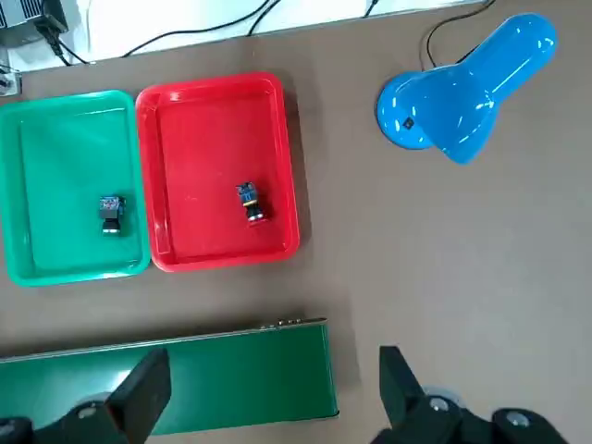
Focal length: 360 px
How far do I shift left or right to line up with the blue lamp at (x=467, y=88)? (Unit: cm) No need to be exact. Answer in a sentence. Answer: To line the gripper up with the blue lamp at (x=467, y=88), it needs to move 17 cm to the right.
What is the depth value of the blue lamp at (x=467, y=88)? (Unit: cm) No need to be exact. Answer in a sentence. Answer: In this image, the depth of the blue lamp at (x=467, y=88) is roughly 34 cm.
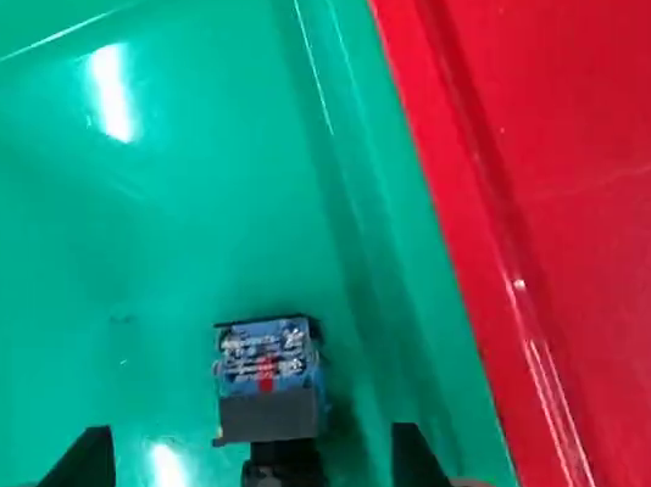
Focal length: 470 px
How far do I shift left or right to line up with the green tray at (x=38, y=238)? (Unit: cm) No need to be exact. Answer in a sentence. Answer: To line the gripper up with the green tray at (x=38, y=238), it needs to move 11 cm to the left.
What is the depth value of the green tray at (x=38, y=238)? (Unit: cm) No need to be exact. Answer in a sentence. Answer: In this image, the depth of the green tray at (x=38, y=238) is roughly 22 cm.
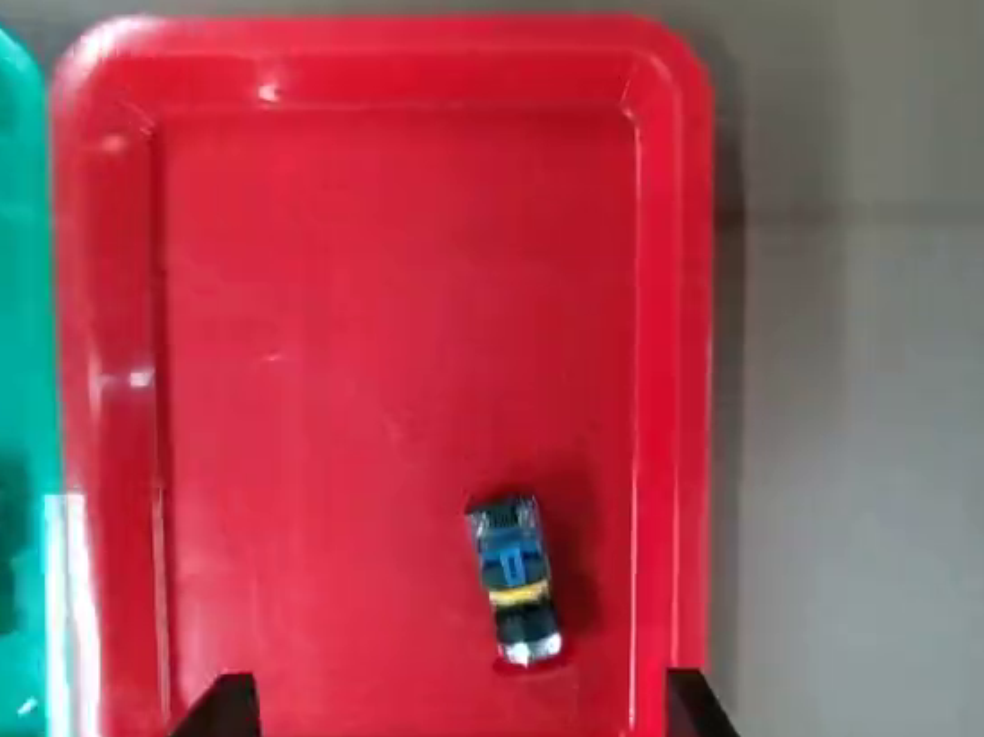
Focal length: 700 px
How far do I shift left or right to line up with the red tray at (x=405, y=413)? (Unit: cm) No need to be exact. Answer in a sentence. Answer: To line the gripper up with the red tray, it needs to move 4 cm to the left.
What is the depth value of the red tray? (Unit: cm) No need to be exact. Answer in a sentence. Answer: In this image, the depth of the red tray is roughly 31 cm.
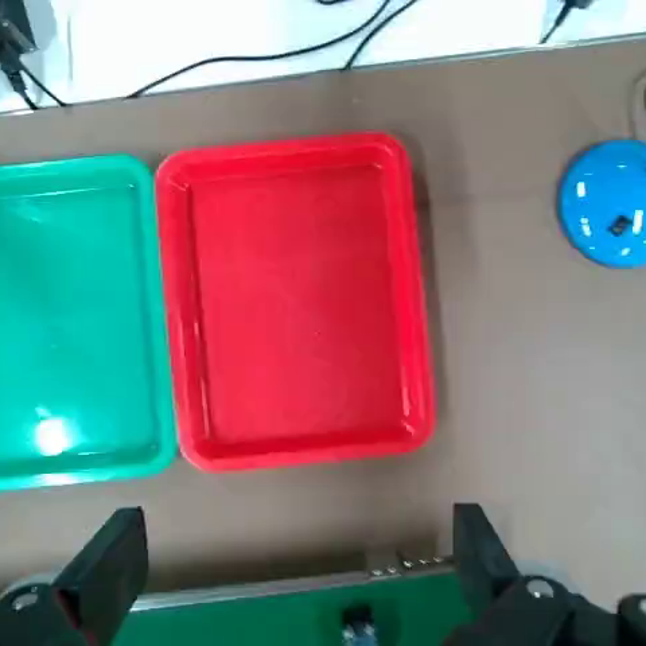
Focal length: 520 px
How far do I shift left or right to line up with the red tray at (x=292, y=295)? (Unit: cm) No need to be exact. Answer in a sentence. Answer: To line the gripper up with the red tray at (x=292, y=295), it needs to move 4 cm to the left.
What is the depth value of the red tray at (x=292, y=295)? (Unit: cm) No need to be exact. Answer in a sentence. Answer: In this image, the depth of the red tray at (x=292, y=295) is roughly 56 cm.
